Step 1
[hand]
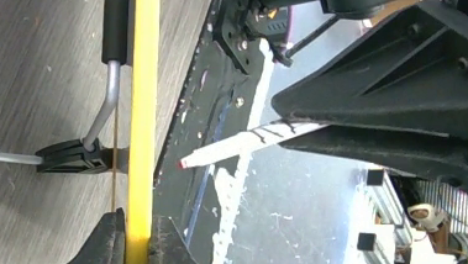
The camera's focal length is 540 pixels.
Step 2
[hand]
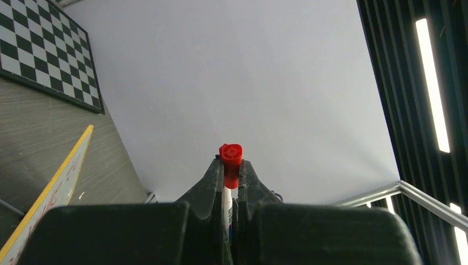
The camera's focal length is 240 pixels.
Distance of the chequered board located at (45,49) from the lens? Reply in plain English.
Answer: 58.4 centimetres from the camera.
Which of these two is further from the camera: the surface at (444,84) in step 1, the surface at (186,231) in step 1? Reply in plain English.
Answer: The surface at (186,231) in step 1, by depth.
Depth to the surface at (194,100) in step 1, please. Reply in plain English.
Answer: 47.0 centimetres from the camera.
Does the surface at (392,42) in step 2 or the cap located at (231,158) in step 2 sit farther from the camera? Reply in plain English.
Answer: That would be the surface at (392,42) in step 2.
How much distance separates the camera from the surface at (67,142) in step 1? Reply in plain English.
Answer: Roughly 32.4 centimetres.
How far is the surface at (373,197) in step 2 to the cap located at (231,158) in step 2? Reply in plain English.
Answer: I'd say 96.0 centimetres.
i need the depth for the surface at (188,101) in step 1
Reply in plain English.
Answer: 46.3 centimetres, roughly.
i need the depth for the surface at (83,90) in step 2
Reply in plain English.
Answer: It's about 68.3 centimetres away.
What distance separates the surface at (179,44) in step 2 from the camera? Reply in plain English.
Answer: About 81.2 centimetres.
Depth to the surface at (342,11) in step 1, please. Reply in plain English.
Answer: About 50.9 centimetres.
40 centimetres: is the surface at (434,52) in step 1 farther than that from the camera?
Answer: Nope
